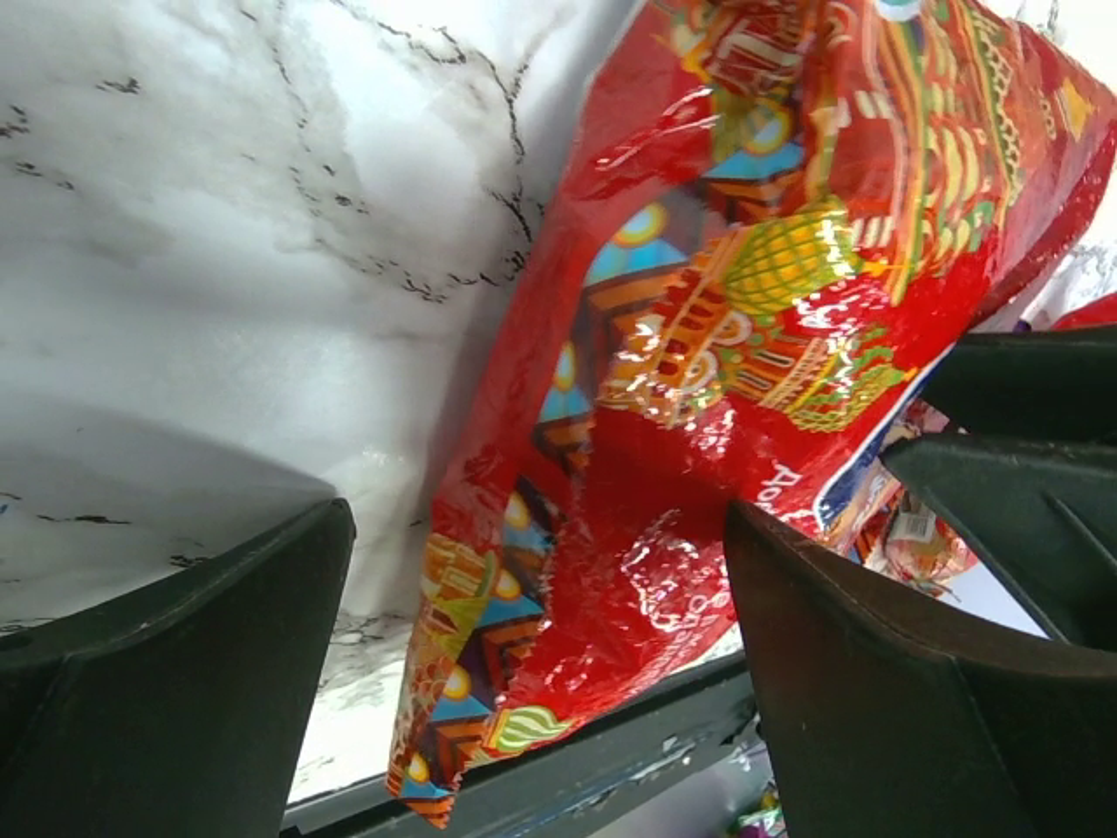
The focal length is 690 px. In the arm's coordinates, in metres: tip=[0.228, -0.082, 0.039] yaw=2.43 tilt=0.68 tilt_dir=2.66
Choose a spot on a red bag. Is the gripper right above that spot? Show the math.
Red bag: pixel (812, 184)
Going straight down, the gripper lands at: (533, 513)
Offset right in the image: about 0.037 m
Offset up in the image: about 0.072 m
Image right, in the arm's axes = (cos(yaw), sin(yaw)) = (cos(2.43), sin(2.43)) = (-0.757, 0.653)
Image up, in the arm's axes = (-sin(yaw), cos(yaw)) = (-0.653, -0.757)
Move = offset right * image right + offset up * image up = 0.037 * (-0.757, 0.653) + 0.072 * (-0.653, -0.757) = (-0.075, -0.030) m
Goal = tip + move = (0.228, -0.082) + (-0.075, -0.030) = (0.153, -0.112) m
Distance to move = sqrt((-0.075)^2 + (-0.030)^2) = 0.081 m
Lined up (within 0.02 m)? 0.081 >= 0.02, so no
